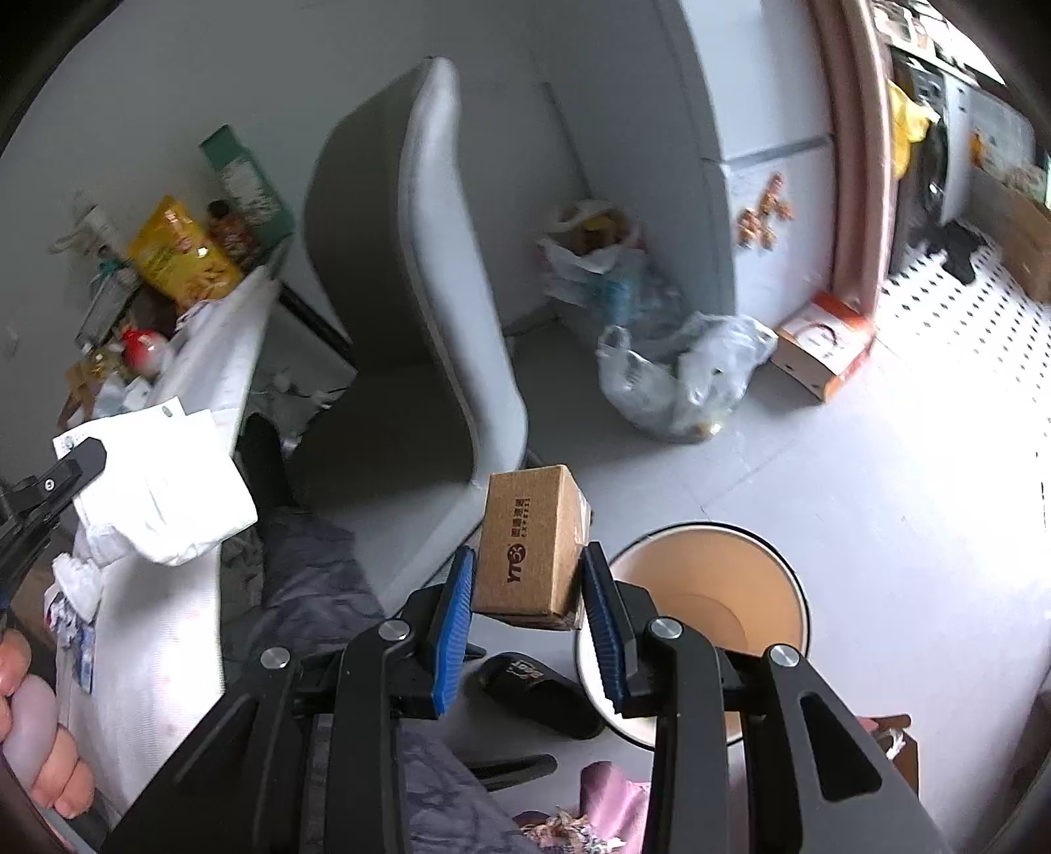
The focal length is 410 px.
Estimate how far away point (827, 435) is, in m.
0.763
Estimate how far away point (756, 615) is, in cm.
41.7
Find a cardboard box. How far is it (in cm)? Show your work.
Pixel: (538, 517)
Edges: (481, 538), (580, 550)
Apparent span = sqrt((580 - 481)**2 + (550 - 538)**2) = 100 px
Real span ~ 2.9 cm
Distance = focal length * real span / apparent span = 410 * 2.9 / 100 = 11.9 cm
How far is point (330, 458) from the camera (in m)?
0.641
